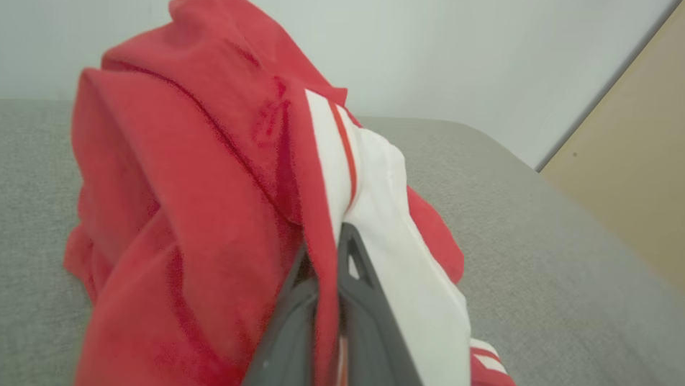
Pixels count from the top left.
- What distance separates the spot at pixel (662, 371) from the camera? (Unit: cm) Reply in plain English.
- The camera is 27.9 cm from the spot at pixel (662, 371).
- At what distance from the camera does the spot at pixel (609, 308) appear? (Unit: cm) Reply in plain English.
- Maybe 31.4 cm.
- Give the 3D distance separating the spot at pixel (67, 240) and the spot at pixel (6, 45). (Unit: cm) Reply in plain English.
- Somewhere around 32.0 cm.
